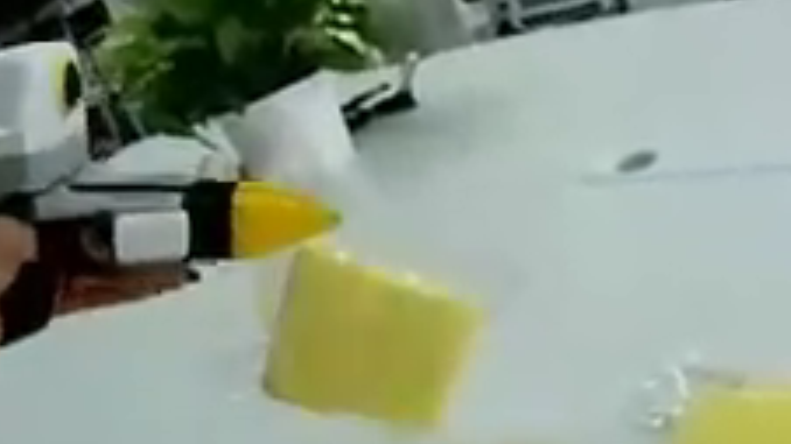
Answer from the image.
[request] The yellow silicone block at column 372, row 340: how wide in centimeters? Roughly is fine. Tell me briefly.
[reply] About 9 cm across.
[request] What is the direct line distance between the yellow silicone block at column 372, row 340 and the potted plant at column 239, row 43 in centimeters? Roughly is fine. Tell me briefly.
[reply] Straight line: 51 cm.
